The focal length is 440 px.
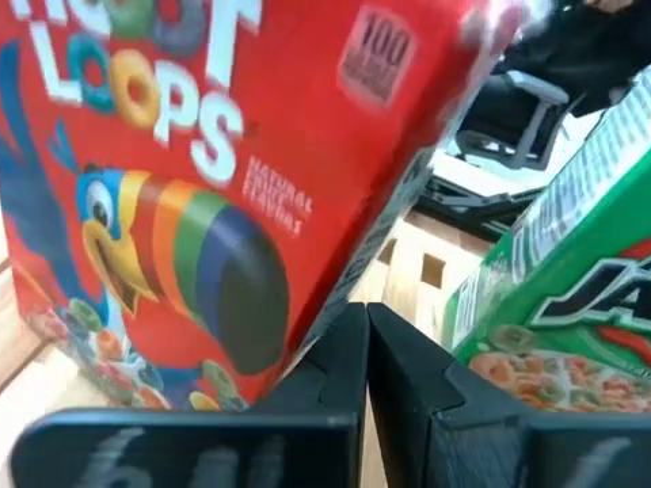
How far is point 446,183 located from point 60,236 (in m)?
0.56

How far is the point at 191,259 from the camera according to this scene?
72 mm

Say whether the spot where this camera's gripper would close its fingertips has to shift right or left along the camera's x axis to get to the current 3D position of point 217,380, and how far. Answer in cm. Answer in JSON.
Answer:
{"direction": "left", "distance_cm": 3.2}

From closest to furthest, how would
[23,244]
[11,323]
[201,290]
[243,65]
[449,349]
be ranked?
[243,65]
[201,290]
[23,244]
[11,323]
[449,349]

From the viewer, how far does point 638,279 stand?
0.362ft

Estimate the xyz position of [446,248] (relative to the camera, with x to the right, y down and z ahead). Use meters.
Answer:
(0.063, 0.003, 0.228)

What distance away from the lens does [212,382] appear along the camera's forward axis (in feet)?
0.28

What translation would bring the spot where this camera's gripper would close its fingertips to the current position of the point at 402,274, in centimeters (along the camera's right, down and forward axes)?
(2.5, -0.6, 9.6)

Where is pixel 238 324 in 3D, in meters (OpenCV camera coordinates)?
(-0.015, 0.014, 0.074)

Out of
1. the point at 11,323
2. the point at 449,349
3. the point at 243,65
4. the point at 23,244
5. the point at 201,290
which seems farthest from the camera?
the point at 449,349

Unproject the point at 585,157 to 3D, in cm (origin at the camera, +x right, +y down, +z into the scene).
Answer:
(7.6, -2.5, 12.7)

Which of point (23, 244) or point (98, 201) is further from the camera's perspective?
point (23, 244)

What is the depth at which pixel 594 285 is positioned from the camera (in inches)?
4.52

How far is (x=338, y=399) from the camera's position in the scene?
60 mm

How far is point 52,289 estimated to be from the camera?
0.331ft

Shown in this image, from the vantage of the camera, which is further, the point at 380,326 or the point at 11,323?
the point at 11,323

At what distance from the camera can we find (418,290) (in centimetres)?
20.1

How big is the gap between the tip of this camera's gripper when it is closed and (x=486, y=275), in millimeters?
68

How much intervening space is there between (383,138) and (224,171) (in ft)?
0.08

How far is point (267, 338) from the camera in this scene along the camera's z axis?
7.2 centimetres

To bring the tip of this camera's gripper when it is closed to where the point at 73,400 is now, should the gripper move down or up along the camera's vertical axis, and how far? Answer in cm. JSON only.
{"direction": "down", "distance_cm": 2.2}

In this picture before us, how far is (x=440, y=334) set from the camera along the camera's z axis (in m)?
0.19

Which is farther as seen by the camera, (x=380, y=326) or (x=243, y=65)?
(x=380, y=326)

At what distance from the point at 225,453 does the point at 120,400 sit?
9.6cm

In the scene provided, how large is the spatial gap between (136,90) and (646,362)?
0.473ft

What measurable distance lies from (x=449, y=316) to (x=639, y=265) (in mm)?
80

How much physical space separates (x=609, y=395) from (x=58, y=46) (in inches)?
6.47
